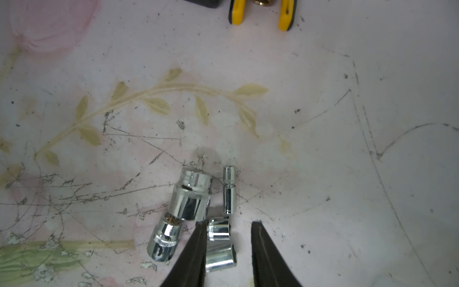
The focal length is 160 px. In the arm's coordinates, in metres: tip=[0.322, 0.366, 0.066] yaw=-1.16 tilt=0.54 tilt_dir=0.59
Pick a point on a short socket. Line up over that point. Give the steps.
Short socket: at (218, 232)
Going straight down, the gripper lands at: (233, 206)
Error right in the picture: about -0.011 m
Error up in the picture: about -0.016 m
Picture right, in the arm's axes = (cos(yaw), sin(yaw)) = (cos(-1.16), sin(-1.16)) = (0.399, -0.917)
Picture up, in the arm's axes = (-sin(yaw), cos(yaw)) = (0.917, 0.399)
Move = error right * picture right + error up * picture up = -0.011 * (0.399, -0.917) + (-0.016) * (0.917, 0.399) = (-0.019, 0.004) m
New position = tip + move = (0.322, 0.366) + (-0.019, 0.004) = (0.303, 0.370) m
Distance to move = sqrt((-0.019)^2 + 0.004^2) = 0.019 m
Lined up already (within 0.02 m)? 0.019 < 0.02, so yes
